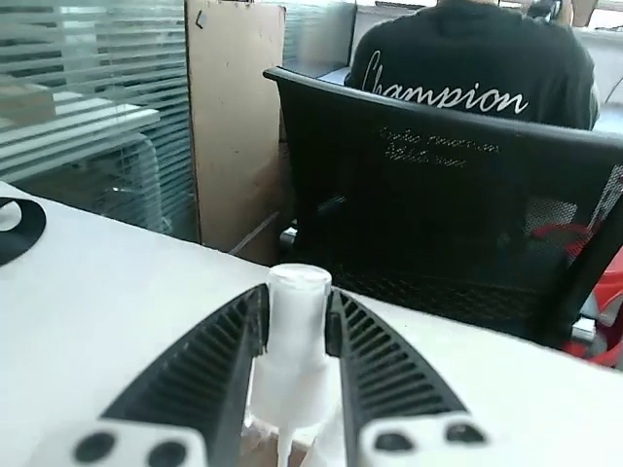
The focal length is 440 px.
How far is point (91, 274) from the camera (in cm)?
49.9
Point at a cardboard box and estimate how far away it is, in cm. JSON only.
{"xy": [26, 104], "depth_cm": 78.8}
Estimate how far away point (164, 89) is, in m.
1.054
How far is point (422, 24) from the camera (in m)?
0.720
